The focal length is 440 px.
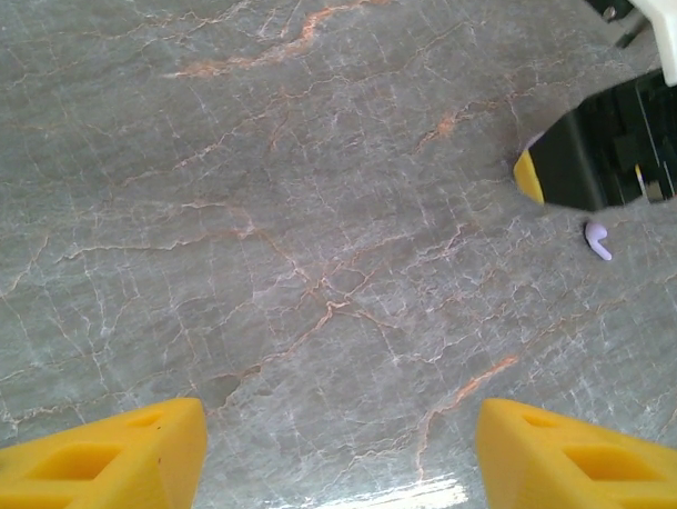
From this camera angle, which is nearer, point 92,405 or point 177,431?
point 177,431

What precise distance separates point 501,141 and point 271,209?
7.03 inches

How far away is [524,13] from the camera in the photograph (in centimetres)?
34.5

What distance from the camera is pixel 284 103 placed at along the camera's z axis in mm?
275

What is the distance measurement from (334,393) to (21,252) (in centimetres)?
18.5

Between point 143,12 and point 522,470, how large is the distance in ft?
0.97

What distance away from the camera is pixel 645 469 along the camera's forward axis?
0.06 metres

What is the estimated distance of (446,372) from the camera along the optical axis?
0.28 meters

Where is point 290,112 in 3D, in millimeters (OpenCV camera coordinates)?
(-30, -89, 276)

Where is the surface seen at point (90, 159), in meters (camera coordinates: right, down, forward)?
(-0.136, -0.052, 0.237)

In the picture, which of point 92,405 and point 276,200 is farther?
point 276,200

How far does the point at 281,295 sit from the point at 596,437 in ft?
0.67

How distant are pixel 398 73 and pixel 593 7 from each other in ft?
0.39

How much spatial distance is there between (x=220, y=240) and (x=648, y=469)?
224 mm

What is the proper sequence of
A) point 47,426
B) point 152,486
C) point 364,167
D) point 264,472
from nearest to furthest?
point 152,486 < point 47,426 < point 264,472 < point 364,167

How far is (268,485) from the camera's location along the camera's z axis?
0.24 m

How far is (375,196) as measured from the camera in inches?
11.21

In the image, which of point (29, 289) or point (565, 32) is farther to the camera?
point (565, 32)

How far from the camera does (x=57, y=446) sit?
0.218ft

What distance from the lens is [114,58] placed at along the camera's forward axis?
0.25m

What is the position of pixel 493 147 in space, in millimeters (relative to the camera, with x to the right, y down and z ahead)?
(113, -78, 318)

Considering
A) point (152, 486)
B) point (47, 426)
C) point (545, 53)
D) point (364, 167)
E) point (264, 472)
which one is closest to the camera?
point (152, 486)

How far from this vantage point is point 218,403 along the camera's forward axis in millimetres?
239
